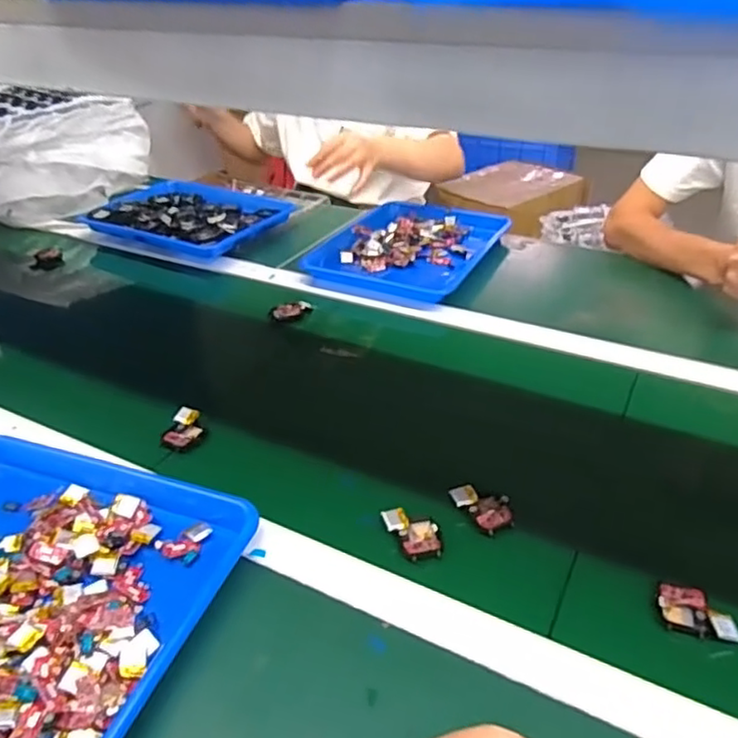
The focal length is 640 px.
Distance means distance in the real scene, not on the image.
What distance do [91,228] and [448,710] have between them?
959 millimetres

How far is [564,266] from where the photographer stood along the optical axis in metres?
1.008

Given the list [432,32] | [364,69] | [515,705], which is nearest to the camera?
[432,32]

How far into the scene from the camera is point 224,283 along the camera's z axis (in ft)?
3.847

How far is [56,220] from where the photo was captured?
3.786ft

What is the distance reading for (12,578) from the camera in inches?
20.28

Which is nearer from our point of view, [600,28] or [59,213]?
[600,28]

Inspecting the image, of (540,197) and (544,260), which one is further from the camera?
(540,197)

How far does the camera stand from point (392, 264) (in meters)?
0.975

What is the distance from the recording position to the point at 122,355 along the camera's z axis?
1.807 m

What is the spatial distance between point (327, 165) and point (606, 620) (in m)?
0.683

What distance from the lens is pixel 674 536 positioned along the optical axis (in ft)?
4.174

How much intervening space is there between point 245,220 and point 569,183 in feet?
5.248

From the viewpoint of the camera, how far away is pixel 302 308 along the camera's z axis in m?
0.883

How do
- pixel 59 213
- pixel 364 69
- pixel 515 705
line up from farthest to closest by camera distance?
pixel 59 213, pixel 515 705, pixel 364 69

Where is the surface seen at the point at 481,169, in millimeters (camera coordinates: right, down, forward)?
(464, -824, 2650)

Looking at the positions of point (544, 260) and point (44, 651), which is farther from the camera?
point (544, 260)

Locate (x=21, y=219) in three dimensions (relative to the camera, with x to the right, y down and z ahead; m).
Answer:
(-0.633, -0.272, 1.168)

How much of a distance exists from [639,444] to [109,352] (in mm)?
1367

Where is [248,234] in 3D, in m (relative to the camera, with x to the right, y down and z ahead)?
(-0.195, -0.218, 1.039)

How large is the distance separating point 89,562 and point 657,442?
1097 mm

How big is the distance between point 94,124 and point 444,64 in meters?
1.075

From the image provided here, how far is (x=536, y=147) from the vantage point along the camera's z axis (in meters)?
2.621
